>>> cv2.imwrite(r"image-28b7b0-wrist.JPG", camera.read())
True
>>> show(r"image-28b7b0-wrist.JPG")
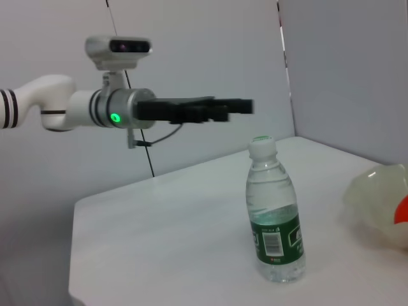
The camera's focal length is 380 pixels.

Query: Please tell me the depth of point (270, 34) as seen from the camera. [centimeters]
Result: 97.2cm
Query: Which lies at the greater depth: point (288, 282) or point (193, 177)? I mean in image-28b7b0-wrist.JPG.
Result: Point (193, 177)
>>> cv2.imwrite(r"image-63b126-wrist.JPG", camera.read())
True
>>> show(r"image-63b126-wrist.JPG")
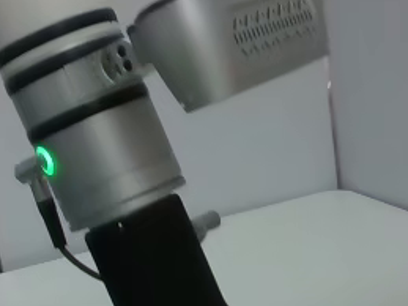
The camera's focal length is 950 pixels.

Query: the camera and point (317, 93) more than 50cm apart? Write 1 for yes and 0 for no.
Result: 1
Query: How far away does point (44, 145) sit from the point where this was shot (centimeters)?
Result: 40.5cm
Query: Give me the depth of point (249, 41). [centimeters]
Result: 39.6cm
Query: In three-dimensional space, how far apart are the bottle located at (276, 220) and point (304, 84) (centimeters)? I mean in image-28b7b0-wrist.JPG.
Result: 58.0cm
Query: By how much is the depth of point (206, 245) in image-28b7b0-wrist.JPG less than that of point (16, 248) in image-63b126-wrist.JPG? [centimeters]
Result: 39.2cm
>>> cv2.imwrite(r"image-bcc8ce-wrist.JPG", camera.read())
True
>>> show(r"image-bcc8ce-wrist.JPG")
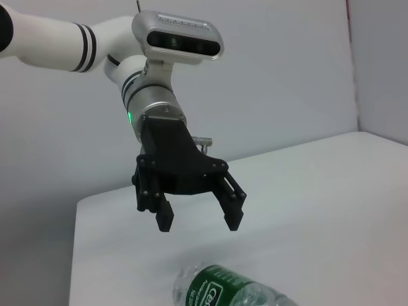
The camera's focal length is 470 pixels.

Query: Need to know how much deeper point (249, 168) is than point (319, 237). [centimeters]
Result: 30.0cm
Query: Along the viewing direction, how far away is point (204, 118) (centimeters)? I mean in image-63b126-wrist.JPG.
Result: 104.2cm
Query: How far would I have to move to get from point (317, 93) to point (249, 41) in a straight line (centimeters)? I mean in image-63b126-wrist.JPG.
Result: 70.3cm
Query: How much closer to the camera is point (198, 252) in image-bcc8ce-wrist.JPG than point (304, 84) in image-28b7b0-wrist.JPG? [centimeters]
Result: 33.5cm
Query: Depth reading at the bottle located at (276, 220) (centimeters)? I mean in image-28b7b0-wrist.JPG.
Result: 44.3cm
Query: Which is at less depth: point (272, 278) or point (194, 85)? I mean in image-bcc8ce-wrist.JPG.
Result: Point (272, 278)
